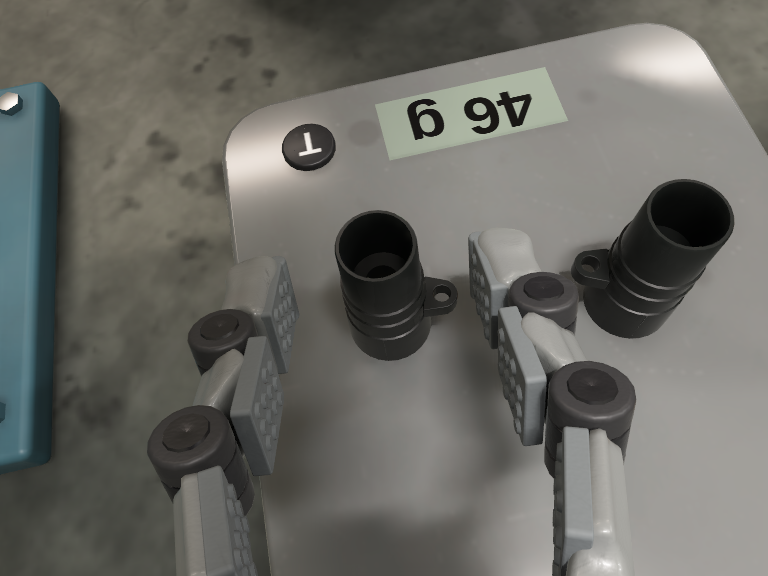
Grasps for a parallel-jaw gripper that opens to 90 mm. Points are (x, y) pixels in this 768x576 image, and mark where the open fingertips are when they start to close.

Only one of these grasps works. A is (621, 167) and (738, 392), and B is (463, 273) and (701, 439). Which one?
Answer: A

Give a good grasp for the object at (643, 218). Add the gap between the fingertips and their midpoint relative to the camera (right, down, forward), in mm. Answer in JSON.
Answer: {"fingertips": [[604, 211], [651, 356]], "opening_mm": 42, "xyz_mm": [62, -2, 154]}

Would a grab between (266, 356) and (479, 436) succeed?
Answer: No

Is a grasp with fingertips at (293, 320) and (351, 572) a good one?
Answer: No

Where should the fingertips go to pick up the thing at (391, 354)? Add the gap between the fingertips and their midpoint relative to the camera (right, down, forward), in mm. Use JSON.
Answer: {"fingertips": [[368, 382], [429, 240]], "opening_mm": 42, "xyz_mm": [4, 5, 155]}

